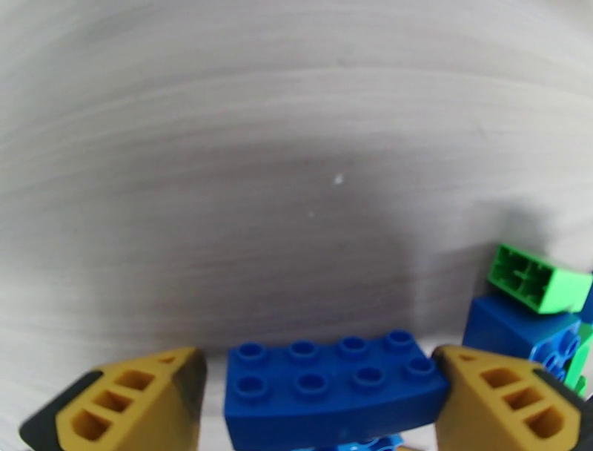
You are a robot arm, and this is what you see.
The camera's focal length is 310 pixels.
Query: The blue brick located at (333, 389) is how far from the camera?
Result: Depth: 7.3 centimeters.
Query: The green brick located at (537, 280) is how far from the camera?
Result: Depth: 8.3 centimeters.
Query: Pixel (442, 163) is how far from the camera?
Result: Depth: 9.1 centimeters.
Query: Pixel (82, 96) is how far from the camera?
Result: Depth: 6.9 centimeters.
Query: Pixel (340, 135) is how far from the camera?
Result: Depth: 8.5 centimeters.
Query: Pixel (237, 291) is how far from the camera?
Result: Depth: 8.9 centimeters.
